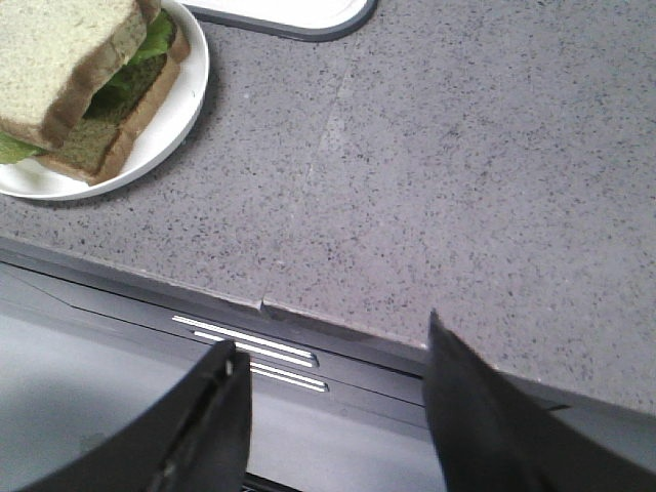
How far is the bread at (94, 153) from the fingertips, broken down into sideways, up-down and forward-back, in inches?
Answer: 5.8 in to the left, 0.3 in up and 8.4 in forward to get there.
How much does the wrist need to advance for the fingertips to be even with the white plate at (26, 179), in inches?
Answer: About 8.7 in.
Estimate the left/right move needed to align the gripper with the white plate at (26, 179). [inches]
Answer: Just about 7.8 in to the left.
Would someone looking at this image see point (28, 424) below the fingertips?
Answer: Yes.
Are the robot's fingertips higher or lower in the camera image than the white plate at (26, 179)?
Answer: In the camera image, the robot's fingertips appear lower than the white plate at (26, 179).
